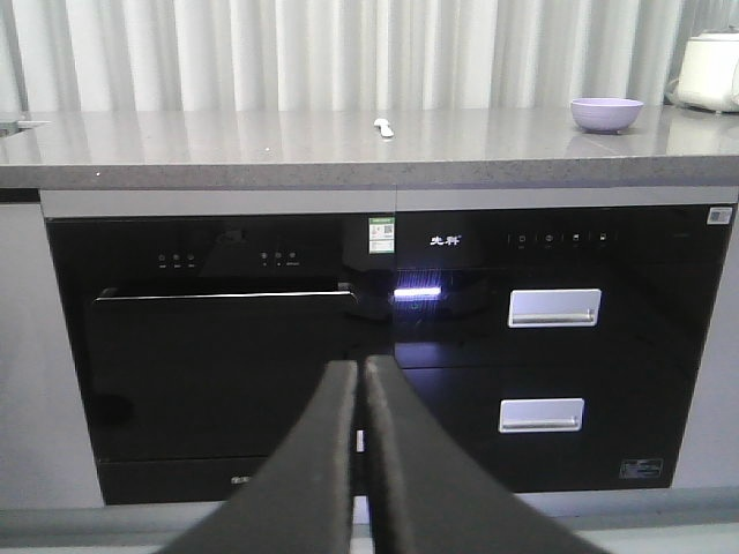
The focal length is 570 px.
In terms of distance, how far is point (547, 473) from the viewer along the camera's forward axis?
1.205 metres

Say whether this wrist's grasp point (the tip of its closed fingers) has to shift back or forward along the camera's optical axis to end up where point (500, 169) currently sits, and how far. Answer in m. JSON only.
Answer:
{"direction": "forward", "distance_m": 0.824}

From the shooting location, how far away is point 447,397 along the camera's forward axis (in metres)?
1.124

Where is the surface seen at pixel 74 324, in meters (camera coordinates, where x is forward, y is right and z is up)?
(1.021, -0.499, -0.125)

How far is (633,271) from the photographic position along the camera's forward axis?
3.405ft

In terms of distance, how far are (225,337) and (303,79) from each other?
0.796 m

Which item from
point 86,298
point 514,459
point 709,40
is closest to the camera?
point 86,298

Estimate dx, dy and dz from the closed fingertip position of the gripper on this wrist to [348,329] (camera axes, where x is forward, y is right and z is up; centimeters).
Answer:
(93.8, -1.7, -10.9)

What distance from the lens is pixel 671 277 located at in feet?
3.424

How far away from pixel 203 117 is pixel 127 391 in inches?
27.05

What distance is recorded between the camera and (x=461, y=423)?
114.9 cm

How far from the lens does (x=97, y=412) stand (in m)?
1.090

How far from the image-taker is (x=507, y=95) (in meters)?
1.556

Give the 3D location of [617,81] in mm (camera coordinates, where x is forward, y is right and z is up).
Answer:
(1534, 689, 460)

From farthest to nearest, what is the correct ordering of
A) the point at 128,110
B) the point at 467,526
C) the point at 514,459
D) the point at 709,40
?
the point at 128,110 → the point at 709,40 → the point at 514,459 → the point at 467,526

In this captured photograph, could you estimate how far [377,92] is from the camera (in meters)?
1.534

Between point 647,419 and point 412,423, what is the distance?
1.251 m

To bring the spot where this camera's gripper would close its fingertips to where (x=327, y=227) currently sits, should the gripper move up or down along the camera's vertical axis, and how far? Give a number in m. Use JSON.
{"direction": "up", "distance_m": 0.075}

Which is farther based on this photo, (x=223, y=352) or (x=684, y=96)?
(x=684, y=96)

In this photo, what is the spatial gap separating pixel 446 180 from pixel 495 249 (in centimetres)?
16.3

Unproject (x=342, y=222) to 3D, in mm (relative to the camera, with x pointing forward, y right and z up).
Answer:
(983, -25, 55)

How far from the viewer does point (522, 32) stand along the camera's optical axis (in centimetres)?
148.3

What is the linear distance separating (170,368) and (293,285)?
0.281 meters

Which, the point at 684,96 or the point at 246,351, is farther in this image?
the point at 684,96

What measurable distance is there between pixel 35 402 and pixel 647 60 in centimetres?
165.5

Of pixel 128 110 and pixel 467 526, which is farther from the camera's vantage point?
pixel 128 110

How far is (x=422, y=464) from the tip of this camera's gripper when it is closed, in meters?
0.043
